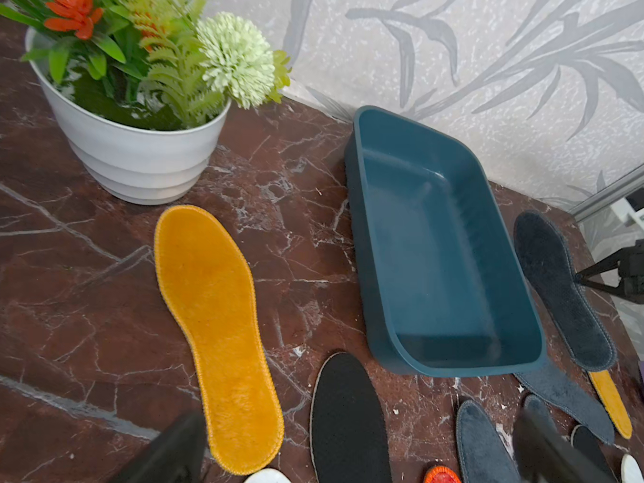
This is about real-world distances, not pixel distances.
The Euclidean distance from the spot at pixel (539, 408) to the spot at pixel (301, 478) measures 34.3 cm.
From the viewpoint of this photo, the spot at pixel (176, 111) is 28.5 cm away.
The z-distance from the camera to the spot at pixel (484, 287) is 45.8 cm.
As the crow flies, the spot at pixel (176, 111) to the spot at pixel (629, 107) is 76.5 cm.
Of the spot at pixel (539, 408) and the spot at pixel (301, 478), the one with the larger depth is the spot at pixel (539, 408).
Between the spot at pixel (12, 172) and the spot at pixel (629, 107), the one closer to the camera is the spot at pixel (12, 172).
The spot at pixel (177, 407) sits 27.0 cm from the camera.
